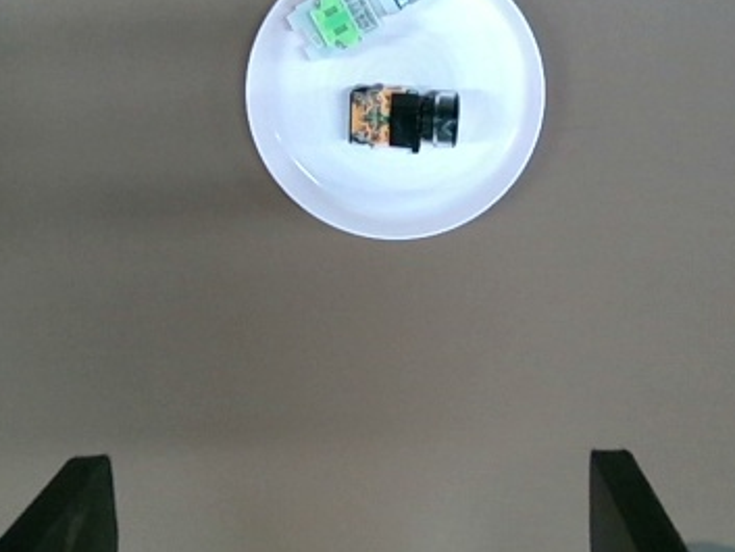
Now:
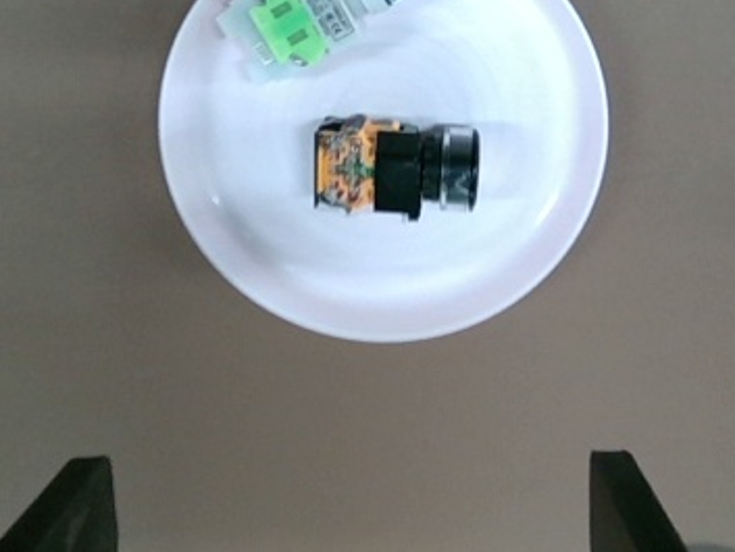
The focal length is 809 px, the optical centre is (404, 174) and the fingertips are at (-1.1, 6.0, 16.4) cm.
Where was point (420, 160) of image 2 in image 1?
[420, 111]
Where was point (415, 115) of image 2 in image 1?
[417, 84]
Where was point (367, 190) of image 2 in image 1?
[384, 132]
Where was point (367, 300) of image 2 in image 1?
[383, 211]
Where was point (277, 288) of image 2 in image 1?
[322, 202]
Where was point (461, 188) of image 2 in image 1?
[446, 131]
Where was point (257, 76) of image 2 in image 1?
[312, 55]
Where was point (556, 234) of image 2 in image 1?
[510, 167]
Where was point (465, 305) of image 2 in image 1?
[449, 213]
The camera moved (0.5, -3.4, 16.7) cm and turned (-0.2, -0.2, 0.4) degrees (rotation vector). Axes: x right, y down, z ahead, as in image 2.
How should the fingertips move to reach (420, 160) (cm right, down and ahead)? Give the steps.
Same point in image 1: (420, 111)
Lens distortion: small
With the camera's turn undone = (420, 111) rotated by (0.2, 0.2, -0.4) degrees = (422, 108)
Disparity in y = 108 − 160 = -52 px
Pixels from centre = 108 − 174 = -66 px
Depth = (focal length × move down − pixels from centre × move ahead) / disparity = (809 × (-3.4) − (-66) × 16.7) / (-52) = (-2750.6 − (-1102.2)) / (-52) = -1648.4 / (-52) = 31.7 cm
Right of the camera = (x − centre x) × depth / focal length = (420 − 404) × 31.7 / 809 = 0.6 cm
Down from the camera = (y − centre y) × depth / focal length = (160 − 174) × 31.7 / 809 = -0.5 cm
From the fingertips = (right, down, depth) − fingertips = (0.6, -0.5, 31.7) − (-1.1, 6.0, 16.4) = (1.7, -6.5, 15.3) cm
If I closed now, would that point be between the fingertips? no
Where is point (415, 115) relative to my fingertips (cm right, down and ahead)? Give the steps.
Same point in image 1: (417, 84)
Lens distortion: small
With the camera's turn undone = (417, 84) rotated by (0.2, 0.2, -0.4) degrees = (419, 81)
Disparity in y = 81 − 115 = -34 px
Pixels from centre = 81 − 174 = -93 px
Depth = (focal length × move down − pixels from centre × move ahead) / disparity = (809 × (-3.4) − (-93) × 16.7) / (-34) = (-2750.6 − (-1553.1)) / (-34) = -1197.5 / (-34) = 35.2 cm
Right of the camera = (x − centre x) × depth / focal length = (415 − 404) × 35.2 / 809 = 0.5 cm
Down from the camera = (y − centre y) × depth / focal length = (115 − 174) × 35.2 / 809 = -2.6 cm
From the fingertips = (right, down, depth) − fingertips = (0.5, -2.6, 35.2) − (-1.1, 6.0, 16.4) = (1.6, -8.6, 18.8) cm
If I closed now, would that point be between the fingertips? no
